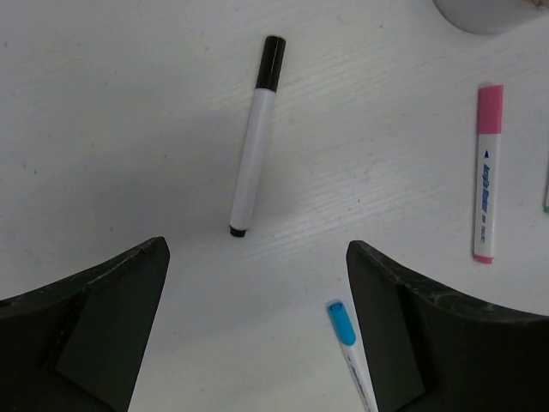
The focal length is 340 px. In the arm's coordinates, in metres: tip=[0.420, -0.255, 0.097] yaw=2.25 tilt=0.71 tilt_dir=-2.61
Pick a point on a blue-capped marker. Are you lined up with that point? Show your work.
Blue-capped marker: at (350, 344)
Spot straight below the gripper: (247, 214)
Error right in the image ~ 0.074 m
Error up in the image ~ -0.098 m
Image right, in the arm's axes = (cos(yaw), sin(yaw)) = (cos(2.25), sin(2.25)) = (-0.628, 0.778)
Image up, in the arm's axes = (-sin(yaw), cos(yaw)) = (-0.778, -0.628)
Move = error right * image right + error up * image up = 0.074 * (-0.628, 0.778) + (-0.098) * (-0.778, -0.628) = (0.030, 0.119) m
Goal = tip + move = (0.420, -0.255) + (0.030, 0.119) = (0.450, -0.136) m
Length of the move = sqrt(0.030**2 + 0.119**2) = 0.123 m
Lined up (within 0.02 m)? 0.123 >= 0.02, so no
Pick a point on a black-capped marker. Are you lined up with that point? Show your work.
Black-capped marker: at (255, 150)
Spot straight below the gripper: (247, 214)
Error right in the image ~ 0.005 m
Error up in the image ~ 0.042 m
Image right, in the arm's axes = (cos(yaw), sin(yaw)) = (cos(2.25), sin(2.25)) = (-0.628, 0.778)
Image up, in the arm's axes = (-sin(yaw), cos(yaw)) = (-0.778, -0.628)
Move = error right * image right + error up * image up = 0.005 * (-0.628, 0.778) + 0.042 * (-0.778, -0.628) = (-0.036, -0.022) m
Goal = tip + move = (0.420, -0.255) + (-0.036, -0.022) = (0.384, -0.277) m
Length of the move = sqrt((-0.036)**2 + (-0.022)**2) = 0.042 m
Lined up (within 0.02 m)? 0.042 >= 0.02, so no
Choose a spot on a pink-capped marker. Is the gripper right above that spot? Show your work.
Pink-capped marker: at (485, 181)
Spot straight below the gripper: (247, 214)
Error right in the image ~ 0.161 m
Error up in the image ~ 0.021 m
Image right, in the arm's axes = (cos(yaw), sin(yaw)) = (cos(2.25), sin(2.25)) = (-0.628, 0.778)
Image up, in the arm's axes = (-sin(yaw), cos(yaw)) = (-0.778, -0.628)
Move = error right * image right + error up * image up = 0.161 * (-0.628, 0.778) + 0.021 * (-0.778, -0.628) = (-0.117, 0.112) m
Goal = tip + move = (0.420, -0.255) + (-0.117, 0.112) = (0.303, -0.143) m
Length of the move = sqrt((-0.117)**2 + 0.112**2) = 0.162 m
Lined up (within 0.02 m)? 0.162 >= 0.02, so no
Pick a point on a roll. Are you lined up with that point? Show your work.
Roll: at (481, 14)
Spot straight below the gripper: (247, 214)
Error right in the image ~ 0.131 m
Error up in the image ~ 0.118 m
Image right, in the arm's axes = (cos(yaw), sin(yaw)) = (cos(2.25), sin(2.25)) = (-0.628, 0.778)
Image up, in the arm's axes = (-sin(yaw), cos(yaw)) = (-0.778, -0.628)
Move = error right * image right + error up * image up = 0.131 * (-0.628, 0.778) + 0.118 * (-0.778, -0.628) = (-0.174, 0.028) m
Goal = tip + move = (0.420, -0.255) + (-0.174, 0.028) = (0.246, -0.227) m
Length of the move = sqrt((-0.174)**2 + 0.028**2) = 0.176 m
Lined up (within 0.02 m)? 0.176 >= 0.02, so no
